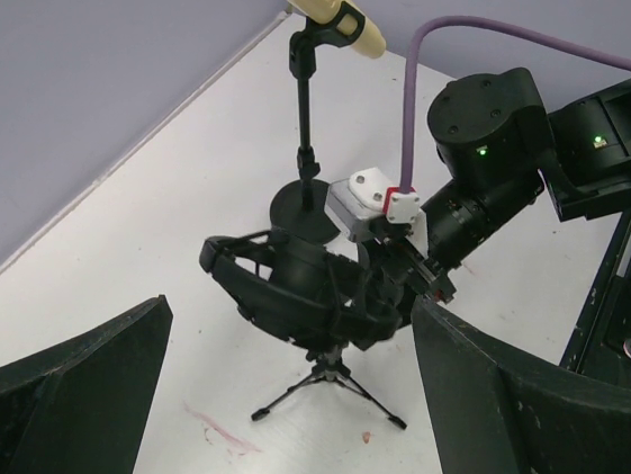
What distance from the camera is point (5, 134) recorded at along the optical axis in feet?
1.83

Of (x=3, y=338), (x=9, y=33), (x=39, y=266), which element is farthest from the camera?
(x=39, y=266)

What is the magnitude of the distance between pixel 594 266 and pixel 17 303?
812mm

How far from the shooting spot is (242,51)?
2.833ft

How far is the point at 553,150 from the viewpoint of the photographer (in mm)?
301

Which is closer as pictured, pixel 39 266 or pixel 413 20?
pixel 39 266

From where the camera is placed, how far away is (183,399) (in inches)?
20.89

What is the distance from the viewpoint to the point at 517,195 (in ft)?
1.11

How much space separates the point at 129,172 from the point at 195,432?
0.43 metres

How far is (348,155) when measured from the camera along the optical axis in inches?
28.69

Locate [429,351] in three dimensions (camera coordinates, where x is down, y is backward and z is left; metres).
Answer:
(0.034, -0.131, -0.034)

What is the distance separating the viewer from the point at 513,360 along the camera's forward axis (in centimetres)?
9.1

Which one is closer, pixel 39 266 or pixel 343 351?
pixel 343 351

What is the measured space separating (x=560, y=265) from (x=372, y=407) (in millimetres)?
339

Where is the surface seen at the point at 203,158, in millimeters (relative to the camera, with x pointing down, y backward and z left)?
(-130, -730, 186)

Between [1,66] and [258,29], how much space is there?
1.652 ft

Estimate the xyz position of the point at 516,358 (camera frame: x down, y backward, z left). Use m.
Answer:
(0.026, -0.093, -0.043)

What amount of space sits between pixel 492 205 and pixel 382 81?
54.6cm

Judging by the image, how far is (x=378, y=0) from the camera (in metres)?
0.84

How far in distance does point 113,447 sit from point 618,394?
108mm

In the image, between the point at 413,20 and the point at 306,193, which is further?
the point at 413,20

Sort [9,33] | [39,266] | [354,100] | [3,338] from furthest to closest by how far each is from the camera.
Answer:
[354,100] → [39,266] → [3,338] → [9,33]

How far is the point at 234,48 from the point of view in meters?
0.86
